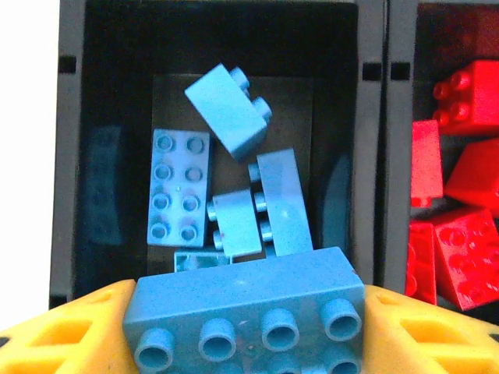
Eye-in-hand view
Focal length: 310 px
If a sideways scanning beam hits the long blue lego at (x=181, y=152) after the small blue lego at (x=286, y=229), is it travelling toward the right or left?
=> Left
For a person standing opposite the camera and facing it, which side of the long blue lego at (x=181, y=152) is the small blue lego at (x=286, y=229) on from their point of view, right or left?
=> Left
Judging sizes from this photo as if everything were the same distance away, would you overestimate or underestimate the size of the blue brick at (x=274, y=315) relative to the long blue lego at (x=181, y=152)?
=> Overestimate
